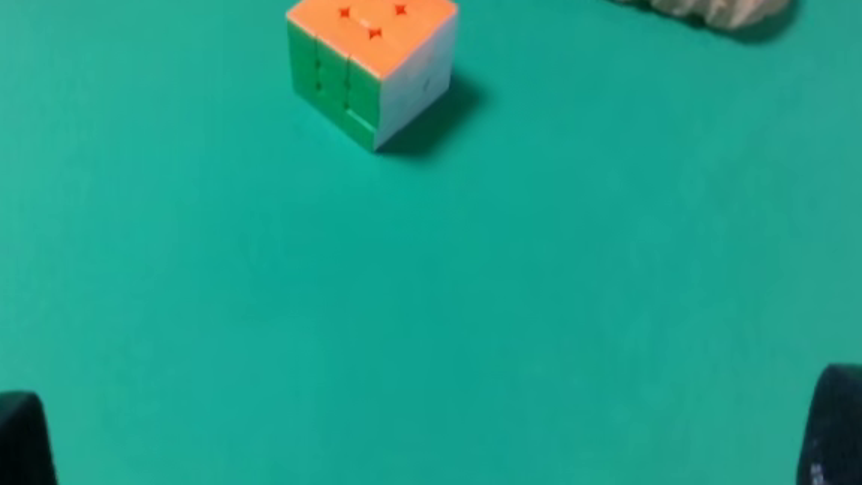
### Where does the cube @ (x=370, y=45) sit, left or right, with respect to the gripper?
Left

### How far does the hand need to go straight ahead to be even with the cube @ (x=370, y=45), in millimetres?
Approximately 292 mm

